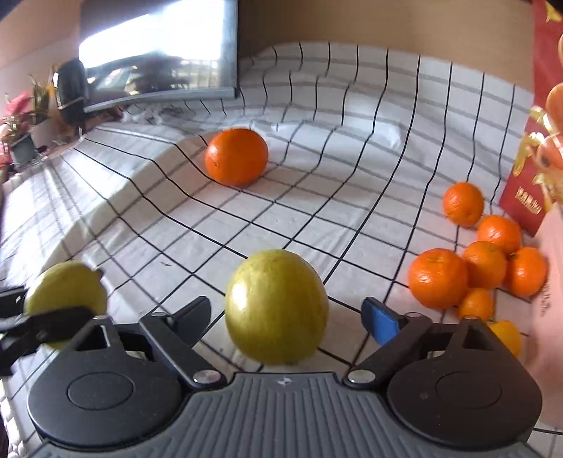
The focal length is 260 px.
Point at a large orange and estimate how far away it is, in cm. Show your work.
Position in the image: (236, 156)
Edges: (204, 156), (268, 158)
Size in the image = √((268 - 204)² + (158 - 156)²) = 64 px
Real size ≈ 7.3 cm
Distance from the camera = focal length · real size / size in the image = 260 · 7.3 / 64 = 29.7 cm
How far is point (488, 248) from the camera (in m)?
0.17
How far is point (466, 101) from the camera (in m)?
0.26
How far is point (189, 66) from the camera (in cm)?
32.1
